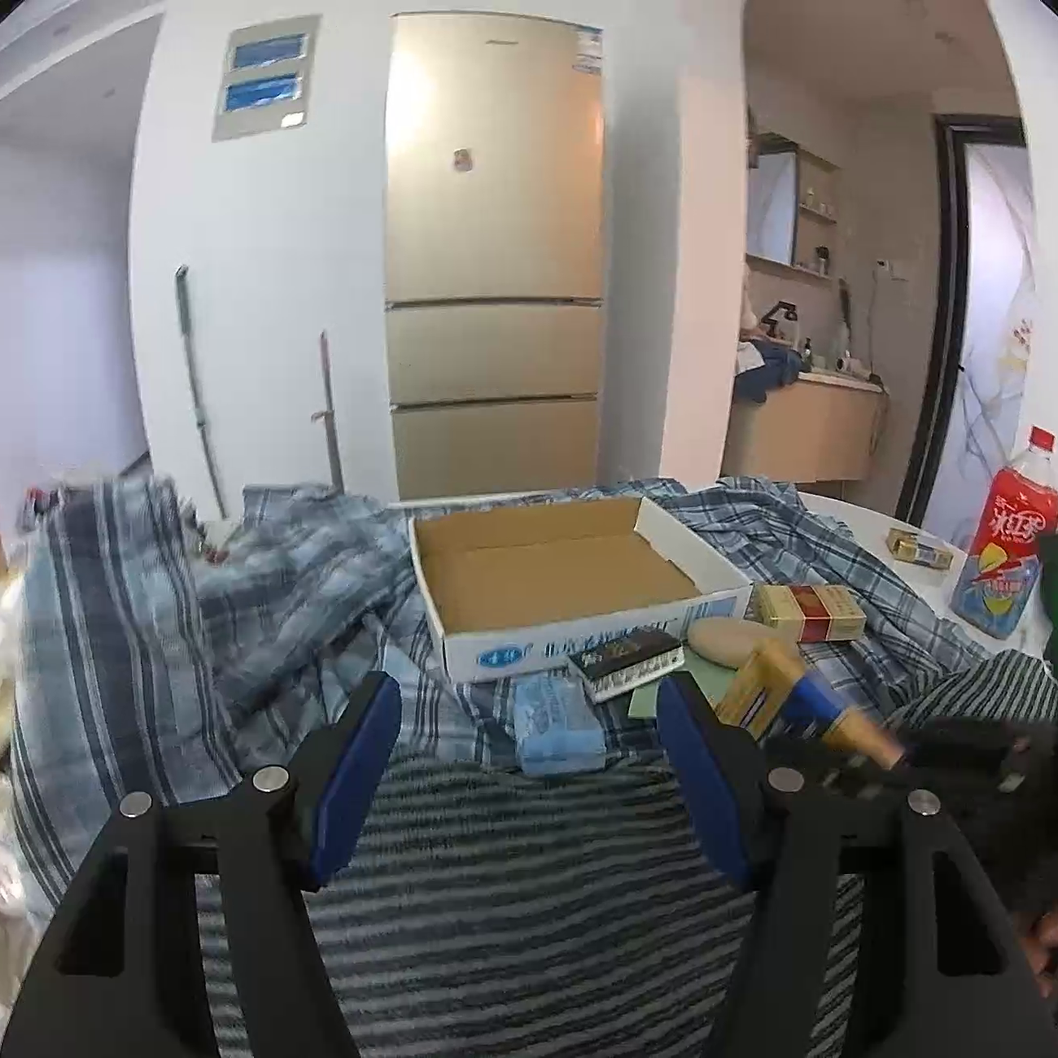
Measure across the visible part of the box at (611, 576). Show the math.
Physical size ≈ 25.4 cm
Edge pixels: (425, 602), (730, 561)
Size in pixels = √((730 - 425)² + (602 - 561)²) = 308 px
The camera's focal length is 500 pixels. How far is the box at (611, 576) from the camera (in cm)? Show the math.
Distance = focal length × physical size / size in pixels = 500 × 25.4 / 308 = 41.2 cm
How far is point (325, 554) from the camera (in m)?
0.420
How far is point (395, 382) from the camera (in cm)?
110.5
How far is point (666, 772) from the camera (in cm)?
23.2
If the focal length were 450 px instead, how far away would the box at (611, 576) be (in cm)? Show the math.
Distance = focal length × physical size / size in pixels = 450 × 25.4 / 308 = 37.1 cm
